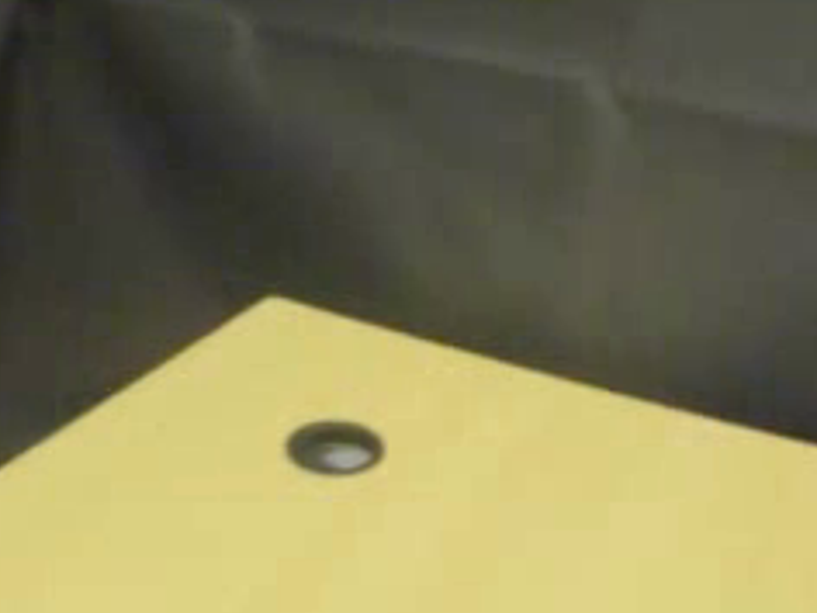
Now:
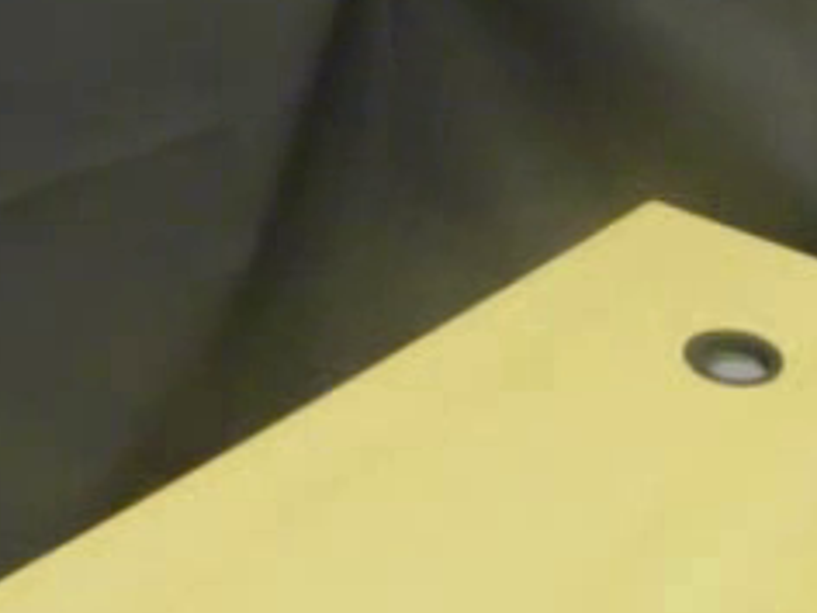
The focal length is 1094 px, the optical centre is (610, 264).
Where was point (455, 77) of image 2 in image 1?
[88, 178]
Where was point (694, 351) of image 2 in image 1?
[297, 443]
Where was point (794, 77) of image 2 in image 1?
[403, 159]
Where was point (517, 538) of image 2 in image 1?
out of view
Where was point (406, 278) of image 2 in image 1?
[65, 382]
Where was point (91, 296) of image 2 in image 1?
out of view
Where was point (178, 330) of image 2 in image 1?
out of view
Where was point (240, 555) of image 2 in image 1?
out of view
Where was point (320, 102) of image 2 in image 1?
out of view
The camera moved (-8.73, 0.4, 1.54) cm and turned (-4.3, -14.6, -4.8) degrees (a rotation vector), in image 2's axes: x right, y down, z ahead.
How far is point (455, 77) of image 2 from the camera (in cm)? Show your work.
In image 1: (88, 178)
Lens distortion: too large to triangulate
Depth by eye ≈ 113.4 cm
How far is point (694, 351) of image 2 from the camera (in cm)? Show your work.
In image 1: (297, 443)
Lens distortion: too large to triangulate
Depth by eye ≈ 67.1 cm
